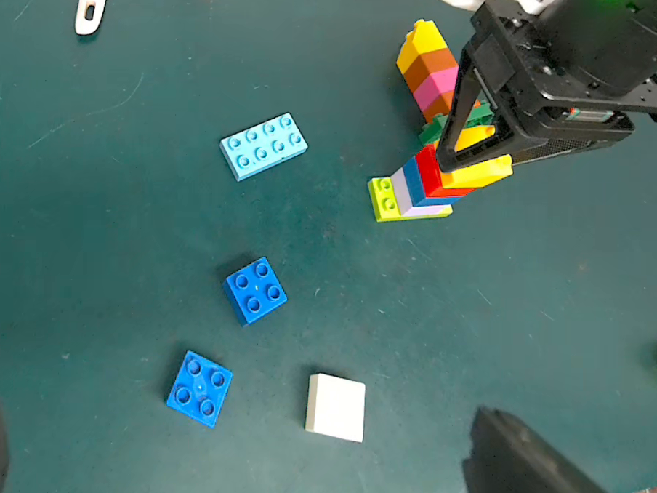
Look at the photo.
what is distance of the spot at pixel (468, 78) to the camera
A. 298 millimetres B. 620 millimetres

A. 298 millimetres

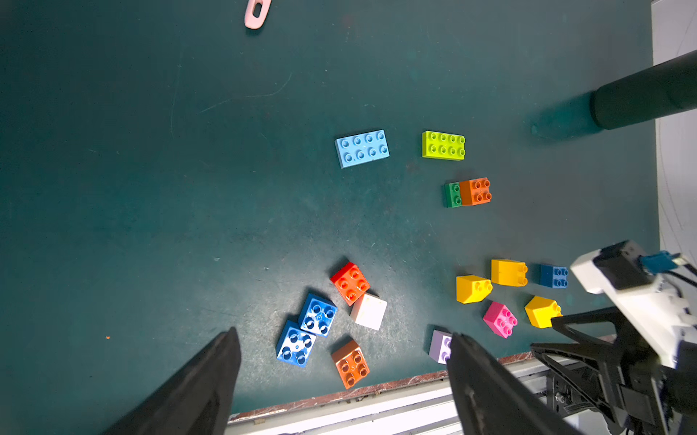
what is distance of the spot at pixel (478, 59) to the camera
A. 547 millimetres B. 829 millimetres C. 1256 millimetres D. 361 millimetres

D. 361 millimetres

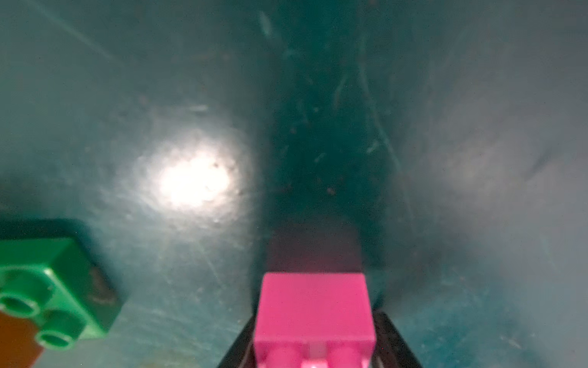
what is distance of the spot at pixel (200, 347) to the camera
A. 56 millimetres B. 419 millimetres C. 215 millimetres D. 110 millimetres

D. 110 millimetres

